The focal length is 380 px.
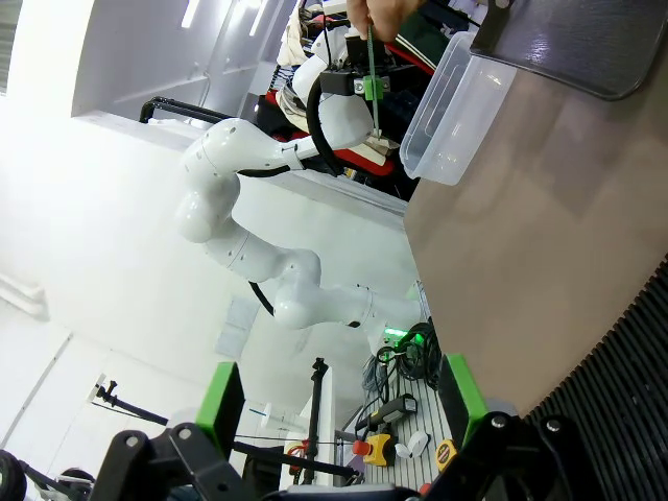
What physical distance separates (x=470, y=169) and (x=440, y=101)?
7.56 inches

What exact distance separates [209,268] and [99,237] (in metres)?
0.795

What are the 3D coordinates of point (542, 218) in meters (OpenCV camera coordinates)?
(0.276, -0.056, 0.450)

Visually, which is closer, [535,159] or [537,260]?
[537,260]

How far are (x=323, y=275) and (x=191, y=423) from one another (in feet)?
6.781

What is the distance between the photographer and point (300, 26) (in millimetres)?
1638

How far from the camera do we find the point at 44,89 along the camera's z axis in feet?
5.263

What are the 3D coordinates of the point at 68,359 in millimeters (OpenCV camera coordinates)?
(-2091, 777, 2361)

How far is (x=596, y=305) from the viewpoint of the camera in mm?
317

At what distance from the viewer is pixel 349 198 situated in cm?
211.8

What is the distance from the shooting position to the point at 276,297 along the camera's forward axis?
36.80 inches

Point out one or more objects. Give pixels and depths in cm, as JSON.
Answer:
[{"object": "black slotted rack", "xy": [626, 365], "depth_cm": 24.4}]

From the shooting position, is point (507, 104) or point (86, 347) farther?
point (86, 347)

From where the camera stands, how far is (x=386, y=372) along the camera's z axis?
39.43 inches

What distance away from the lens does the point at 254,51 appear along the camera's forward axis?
486.0 cm

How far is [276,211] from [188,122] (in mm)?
923

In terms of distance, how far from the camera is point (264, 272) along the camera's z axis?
91.7 cm

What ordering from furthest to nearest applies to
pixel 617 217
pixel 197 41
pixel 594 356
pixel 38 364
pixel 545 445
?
pixel 197 41 > pixel 38 364 > pixel 617 217 > pixel 594 356 > pixel 545 445
